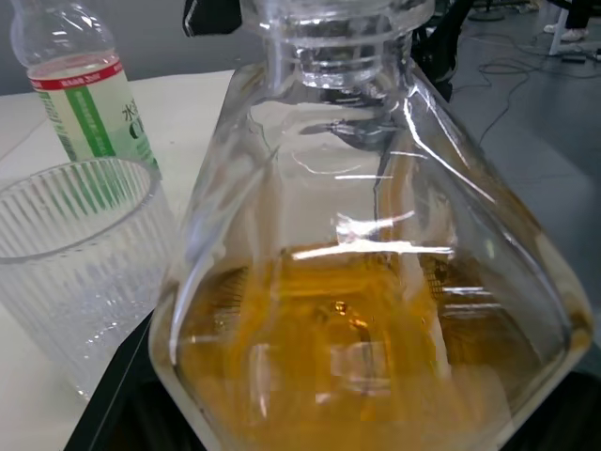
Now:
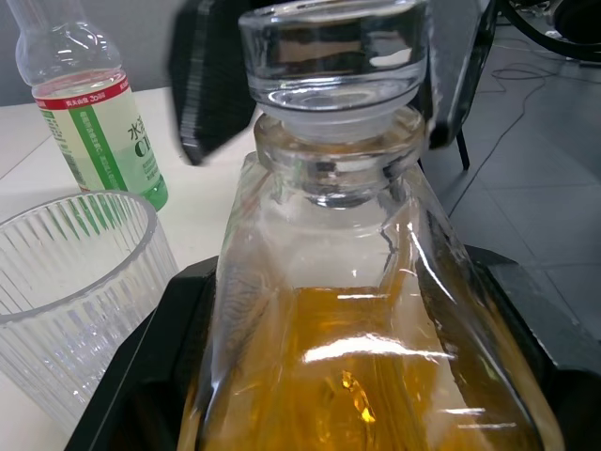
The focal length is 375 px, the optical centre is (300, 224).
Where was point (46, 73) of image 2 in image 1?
[41, 55]
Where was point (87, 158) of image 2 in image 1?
[83, 139]
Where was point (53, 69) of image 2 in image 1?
[48, 51]
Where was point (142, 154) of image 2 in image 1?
[136, 136]
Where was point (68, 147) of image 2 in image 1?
[63, 128]
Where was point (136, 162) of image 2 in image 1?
[131, 143]
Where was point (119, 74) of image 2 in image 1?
[113, 57]
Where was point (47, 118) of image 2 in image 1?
[43, 99]
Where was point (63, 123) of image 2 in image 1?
[59, 103]
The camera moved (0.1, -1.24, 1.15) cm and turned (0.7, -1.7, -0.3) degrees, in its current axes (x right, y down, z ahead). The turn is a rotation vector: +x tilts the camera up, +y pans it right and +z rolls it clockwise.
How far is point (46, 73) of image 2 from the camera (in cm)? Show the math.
In image 1: (41, 55)
Lens distortion: small
With the camera's turn undone = (41, 55) rotated by (-0.7, 1.7, 0.3) degrees = (59, 62)
Disparity in x = 59 - 46 = 13 px
Pixels from centre = 59 - 300 = -241 px
Depth = (focal length × move right - pixels from centre × move ahead) / disparity = (375 × 0.1 - (-241) × 1.15) / 13 = (37.5 - (-277.15)) / 13 = 314.65 / 13 = 24.2 cm
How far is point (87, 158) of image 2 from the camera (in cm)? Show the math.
In image 1: (83, 139)
Lens distortion: small
With the camera's turn undone = (83, 139) rotated by (-0.7, 1.7, 0.3) degrees = (99, 144)
Disparity in y = 144 - 158 = -14 px
Pixels from centre = 144 - 224 = -80 px
Depth = (focal length × move down - pixels from centre × move ahead) / disparity = (375 × (-1.24) - (-80) × 1.15) / (-14) = (-465 - (-92)) / (-14) = -373 / (-14) = 26.6 cm
